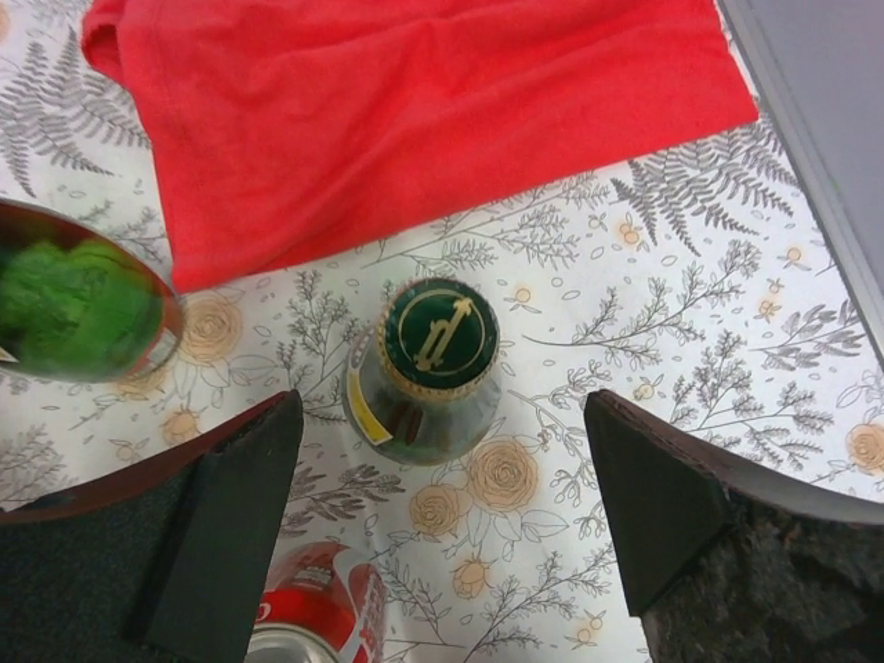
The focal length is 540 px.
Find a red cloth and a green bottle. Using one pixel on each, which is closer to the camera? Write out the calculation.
Red cloth: at (314, 127), depth ≈ 30.9 cm
Green bottle: at (87, 314), depth ≈ 20.9 cm
Compare the depths: 20.9 < 30.9
Answer: green bottle
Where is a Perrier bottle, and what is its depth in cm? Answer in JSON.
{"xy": [421, 380], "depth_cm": 11.6}
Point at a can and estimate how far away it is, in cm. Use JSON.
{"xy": [321, 611], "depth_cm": 18.0}
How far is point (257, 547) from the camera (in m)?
0.118
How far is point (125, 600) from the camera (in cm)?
7.1
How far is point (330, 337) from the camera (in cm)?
30.3
